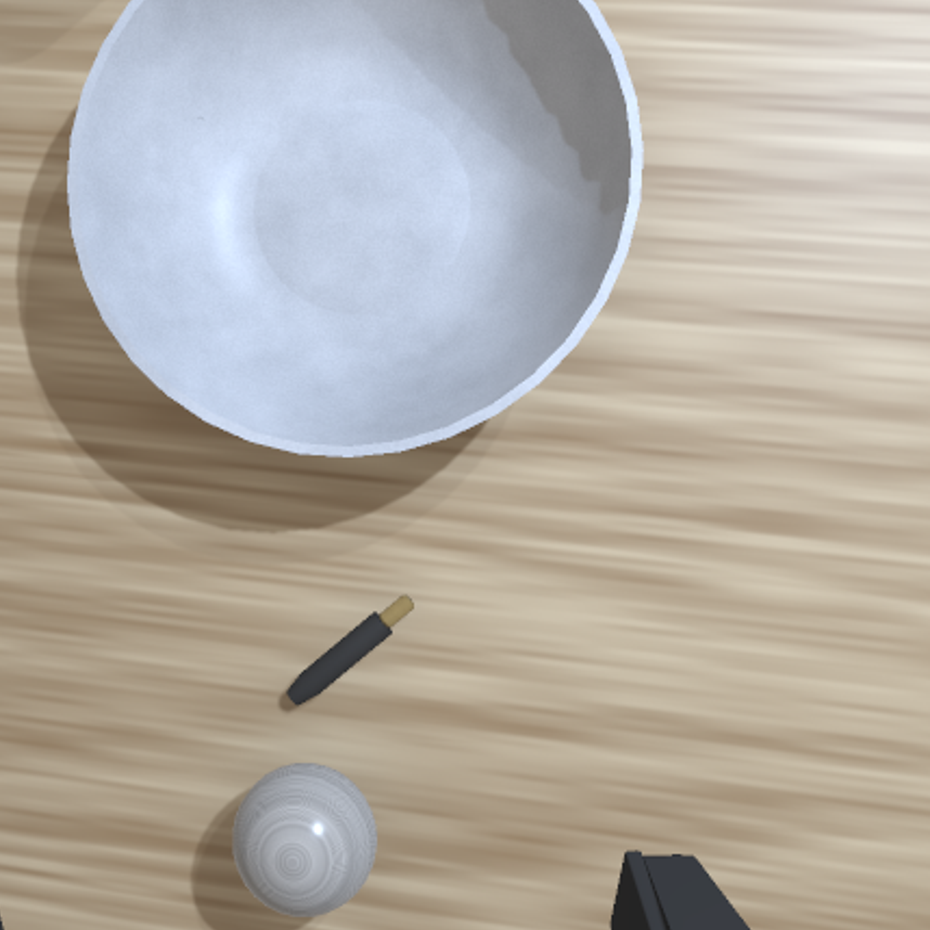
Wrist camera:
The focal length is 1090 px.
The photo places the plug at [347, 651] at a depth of 34cm.
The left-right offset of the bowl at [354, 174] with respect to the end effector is 2cm to the right.
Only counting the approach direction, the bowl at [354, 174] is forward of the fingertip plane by 26cm.
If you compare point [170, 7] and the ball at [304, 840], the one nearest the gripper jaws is the ball at [304, 840].
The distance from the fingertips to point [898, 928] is 27cm.
